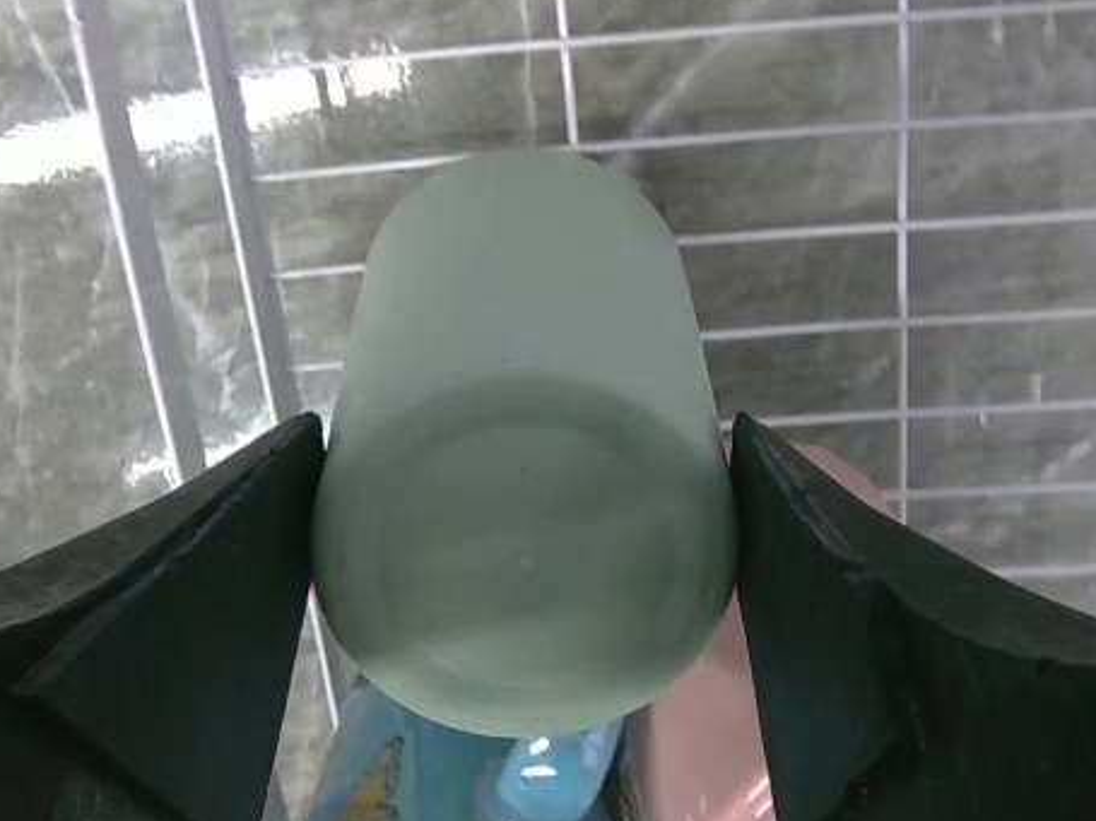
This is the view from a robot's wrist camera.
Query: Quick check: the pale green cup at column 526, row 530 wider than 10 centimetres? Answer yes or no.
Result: No.
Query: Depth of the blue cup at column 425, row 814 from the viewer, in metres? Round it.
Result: 0.19 metres.
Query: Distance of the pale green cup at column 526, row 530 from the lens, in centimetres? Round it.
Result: 13 centimetres.
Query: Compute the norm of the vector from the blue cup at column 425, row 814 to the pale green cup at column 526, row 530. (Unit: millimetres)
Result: 99 millimetres.
